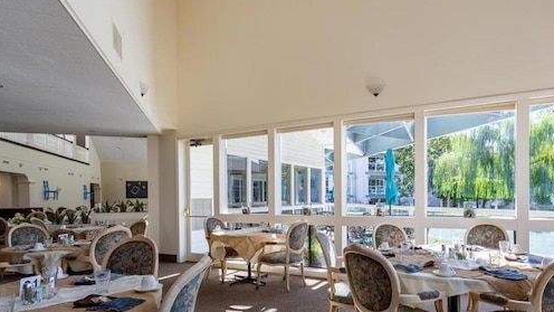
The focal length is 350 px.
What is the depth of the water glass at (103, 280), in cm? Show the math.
Edge pixels: (102, 269), (102, 295)
Actual size ~ 16.3 cm
Size in the image = 295 - 269 = 26 px
Depth = focal length * actual size / size in the image = 350 * 16.3 / 26 = 219.4 cm
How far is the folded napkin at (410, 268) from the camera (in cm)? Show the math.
Edge pixels: (394, 267), (423, 268)
Actual size ~ 22.2 cm
Size in the image = sqrt((423 - 394)**2 + (268 - 267)**2) = 29 px
Depth = focal length * actual size / size in the image = 350 * 22.2 / 29 = 267.9 cm
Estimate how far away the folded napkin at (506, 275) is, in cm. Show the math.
Edge pixels: (484, 271), (527, 278)
Actual size ~ 32.0 cm
Size in the image = sqrt((527 - 484)**2 + (278 - 271)**2) = 44 px
Depth = focal length * actual size / size in the image = 350 * 32.0 / 44 = 254.5 cm
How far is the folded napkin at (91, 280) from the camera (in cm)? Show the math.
Edge pixels: (71, 284), (121, 274)
Actual size ~ 36.2 cm
Size in the image = sqrt((121 - 71)**2 + (284 - 274)**2) = 51 px
Depth = focal length * actual size / size in the image = 350 * 36.2 / 51 = 248.4 cm
